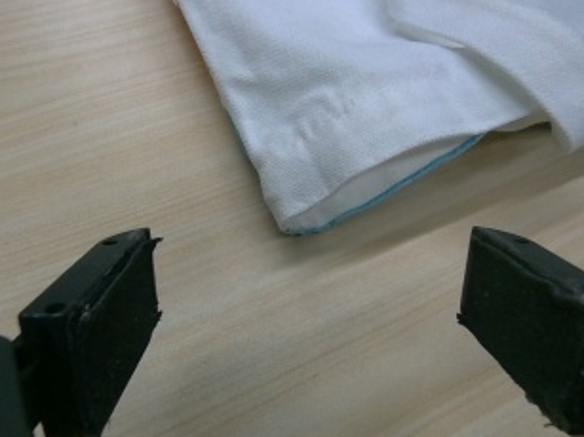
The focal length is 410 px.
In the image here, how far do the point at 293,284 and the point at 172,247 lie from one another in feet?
0.152

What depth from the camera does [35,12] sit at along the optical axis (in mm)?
233

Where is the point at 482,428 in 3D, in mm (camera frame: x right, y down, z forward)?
(56, 62, 122)

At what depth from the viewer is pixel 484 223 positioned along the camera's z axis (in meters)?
0.158

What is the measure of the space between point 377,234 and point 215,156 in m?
0.074

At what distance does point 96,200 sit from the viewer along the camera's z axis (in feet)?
0.527

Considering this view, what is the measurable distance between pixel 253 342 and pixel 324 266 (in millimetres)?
36

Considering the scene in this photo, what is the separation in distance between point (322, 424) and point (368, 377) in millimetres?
20

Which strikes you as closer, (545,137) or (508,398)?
(508,398)

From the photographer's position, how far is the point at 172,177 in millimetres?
166

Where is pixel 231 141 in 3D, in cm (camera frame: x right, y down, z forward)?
(-2.6, -3.3, 17.8)

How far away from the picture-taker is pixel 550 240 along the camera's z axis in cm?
15.5

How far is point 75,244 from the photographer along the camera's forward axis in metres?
0.150

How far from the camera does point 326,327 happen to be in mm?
134

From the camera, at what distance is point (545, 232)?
0.157 meters

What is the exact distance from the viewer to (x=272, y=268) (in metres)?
0.146

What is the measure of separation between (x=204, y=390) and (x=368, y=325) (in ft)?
0.182

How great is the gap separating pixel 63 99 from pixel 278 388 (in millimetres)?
166

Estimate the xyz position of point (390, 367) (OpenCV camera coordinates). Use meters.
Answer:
(0.031, 0.047, 0.129)

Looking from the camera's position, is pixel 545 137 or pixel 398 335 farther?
pixel 545 137
